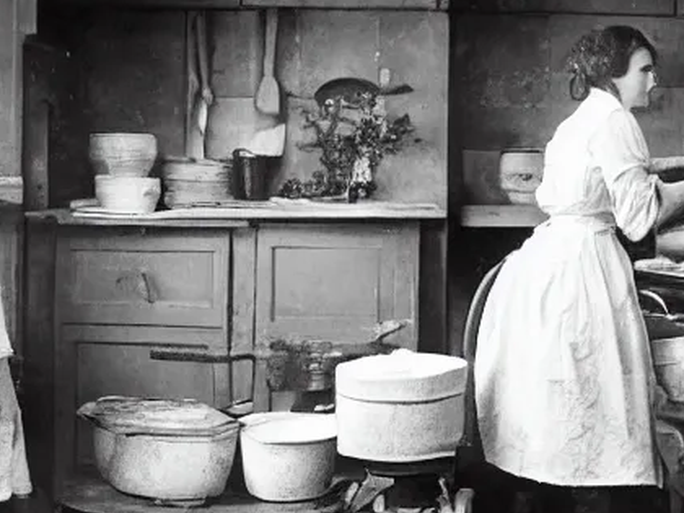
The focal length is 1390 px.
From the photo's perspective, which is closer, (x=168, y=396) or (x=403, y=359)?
(x=403, y=359)

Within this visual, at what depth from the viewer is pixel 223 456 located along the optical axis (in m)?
4.47

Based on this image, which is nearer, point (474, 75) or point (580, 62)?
point (580, 62)

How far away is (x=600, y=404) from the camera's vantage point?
180 inches

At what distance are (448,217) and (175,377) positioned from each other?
1.27 m

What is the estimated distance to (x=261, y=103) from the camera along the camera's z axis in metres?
5.79

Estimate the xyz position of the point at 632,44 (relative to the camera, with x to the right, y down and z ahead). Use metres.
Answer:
(0.96, -0.70, 4.59)

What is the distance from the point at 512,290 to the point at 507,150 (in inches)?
50.7

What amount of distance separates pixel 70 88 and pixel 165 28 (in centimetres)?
47

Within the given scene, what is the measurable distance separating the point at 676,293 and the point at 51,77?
8.43 ft

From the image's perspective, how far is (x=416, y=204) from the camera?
572cm

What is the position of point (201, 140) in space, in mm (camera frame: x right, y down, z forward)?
(-591, -485, 5818)

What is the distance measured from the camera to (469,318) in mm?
4771

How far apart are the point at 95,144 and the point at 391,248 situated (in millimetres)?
1270

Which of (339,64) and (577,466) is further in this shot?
(339,64)

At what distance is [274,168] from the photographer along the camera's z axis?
5.88 m

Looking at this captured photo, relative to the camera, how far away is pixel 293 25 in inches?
229

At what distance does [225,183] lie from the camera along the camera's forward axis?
5672mm

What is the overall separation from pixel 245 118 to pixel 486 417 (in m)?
1.83

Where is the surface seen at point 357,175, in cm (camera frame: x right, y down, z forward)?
(6, -34, 576)

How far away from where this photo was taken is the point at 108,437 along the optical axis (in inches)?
177
